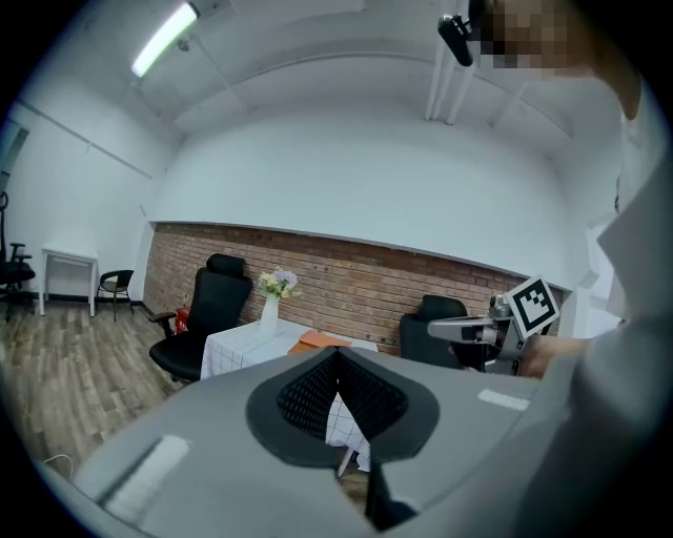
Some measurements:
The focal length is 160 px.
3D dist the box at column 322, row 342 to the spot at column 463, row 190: 140.9 cm
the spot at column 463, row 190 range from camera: 93.5 cm
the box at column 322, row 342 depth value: 72.9 cm
